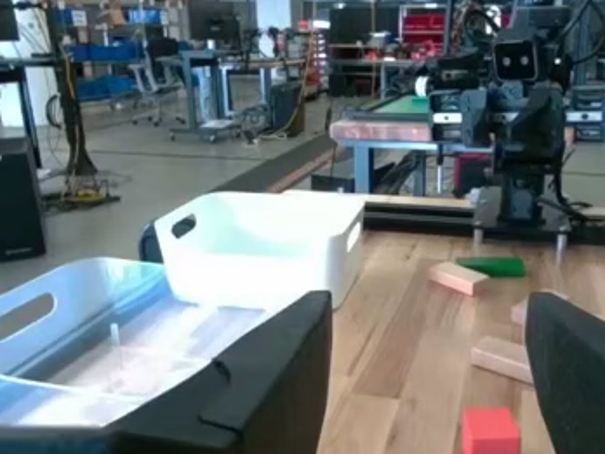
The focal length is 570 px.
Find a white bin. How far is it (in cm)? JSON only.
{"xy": [298, 225], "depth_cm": 68.8}
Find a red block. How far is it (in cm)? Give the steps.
Location: (491, 432)
Endpoints: (463, 443), (518, 443)
Span in the image = 518 - 463 = 55 px
Physical span: about 3.3 cm
Depth = focal length * physical span / span in the image = 570 * 3.3 / 55 = 34.2 cm
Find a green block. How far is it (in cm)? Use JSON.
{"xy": [498, 267], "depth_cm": 64.5}
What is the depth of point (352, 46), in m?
4.531
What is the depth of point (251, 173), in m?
3.985
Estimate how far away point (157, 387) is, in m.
0.434
